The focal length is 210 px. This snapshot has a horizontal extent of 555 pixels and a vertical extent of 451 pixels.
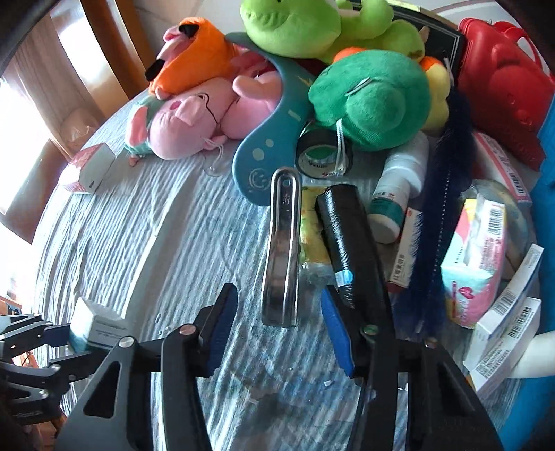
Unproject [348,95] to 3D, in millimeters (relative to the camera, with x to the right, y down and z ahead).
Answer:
(45, -89, 109)

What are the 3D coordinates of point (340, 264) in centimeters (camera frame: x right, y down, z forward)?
(4.4, 2.0, 14.1)

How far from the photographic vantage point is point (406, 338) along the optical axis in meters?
0.135

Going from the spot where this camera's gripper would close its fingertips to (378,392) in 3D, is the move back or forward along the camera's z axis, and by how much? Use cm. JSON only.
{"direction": "back", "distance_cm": 8.4}

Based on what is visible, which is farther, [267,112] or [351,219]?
[267,112]

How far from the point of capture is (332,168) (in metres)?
0.193

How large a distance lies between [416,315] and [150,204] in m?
0.303

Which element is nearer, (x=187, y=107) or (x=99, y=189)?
(x=187, y=107)

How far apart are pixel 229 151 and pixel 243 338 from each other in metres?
0.211

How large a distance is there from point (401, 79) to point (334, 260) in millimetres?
141

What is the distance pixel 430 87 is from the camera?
0.413 feet

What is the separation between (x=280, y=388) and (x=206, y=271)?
4.74 inches

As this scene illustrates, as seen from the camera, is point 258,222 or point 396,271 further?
point 258,222

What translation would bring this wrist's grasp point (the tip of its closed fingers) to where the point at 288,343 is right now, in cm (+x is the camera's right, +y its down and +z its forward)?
(0.8, 4.9, 2.3)

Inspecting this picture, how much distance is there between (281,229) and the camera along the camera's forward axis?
0.142 meters

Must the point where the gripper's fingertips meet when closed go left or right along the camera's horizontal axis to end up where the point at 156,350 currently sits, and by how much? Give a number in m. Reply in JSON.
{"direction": "left", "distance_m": 0.049}

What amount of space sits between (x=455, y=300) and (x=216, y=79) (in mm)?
342

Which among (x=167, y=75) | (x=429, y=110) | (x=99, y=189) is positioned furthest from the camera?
(x=99, y=189)

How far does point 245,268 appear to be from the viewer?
0.602ft

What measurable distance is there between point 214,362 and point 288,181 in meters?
0.113

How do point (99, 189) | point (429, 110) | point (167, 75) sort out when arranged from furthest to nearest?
point (99, 189)
point (167, 75)
point (429, 110)

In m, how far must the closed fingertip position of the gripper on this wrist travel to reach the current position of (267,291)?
0.008

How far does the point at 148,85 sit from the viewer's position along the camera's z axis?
0.501m

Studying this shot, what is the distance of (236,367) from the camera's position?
0.484 feet

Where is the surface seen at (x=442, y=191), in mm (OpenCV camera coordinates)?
(161, -43, 160)

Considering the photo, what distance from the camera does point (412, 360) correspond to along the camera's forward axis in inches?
2.41

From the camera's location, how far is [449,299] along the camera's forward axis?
11.8 cm
